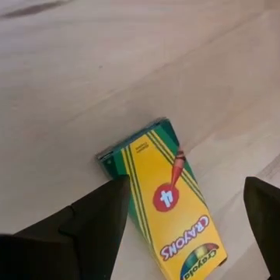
The gap from the gripper tips to the yellow crayon box seen at x=163, y=198 is around 1.0 inches.
